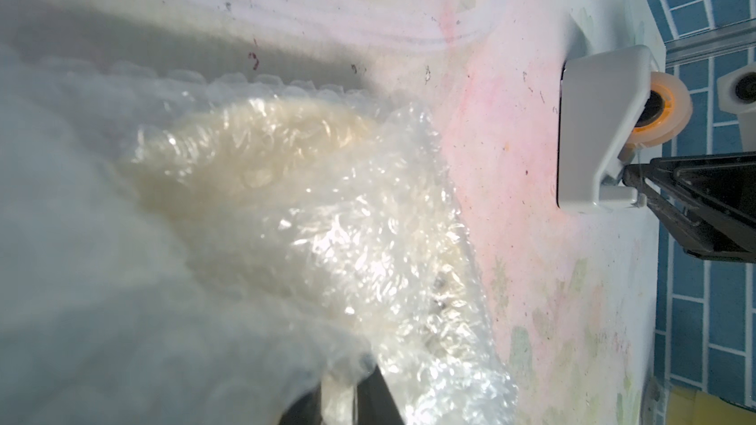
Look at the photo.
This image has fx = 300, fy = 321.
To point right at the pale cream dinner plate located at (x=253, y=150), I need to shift 28 millimetres left and 53 millimetres up.
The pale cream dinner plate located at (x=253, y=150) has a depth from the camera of 94 millimetres.
